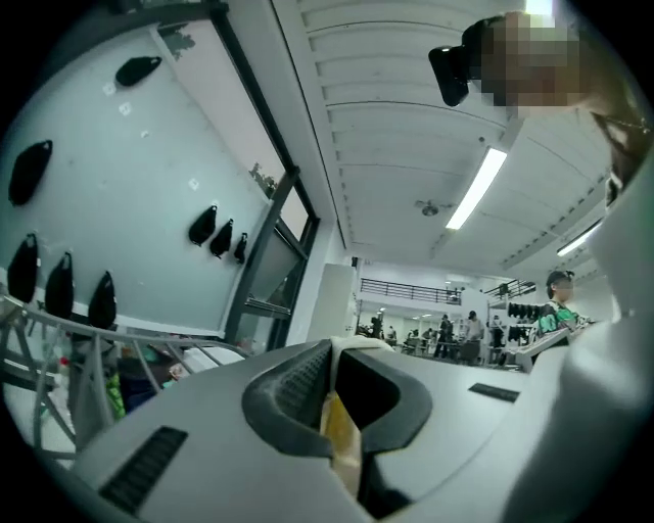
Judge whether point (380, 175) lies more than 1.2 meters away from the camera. yes
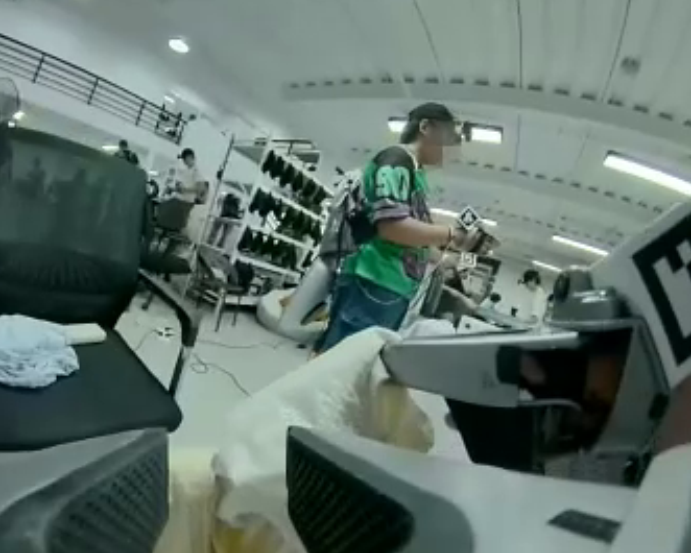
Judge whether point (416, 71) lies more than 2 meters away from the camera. yes
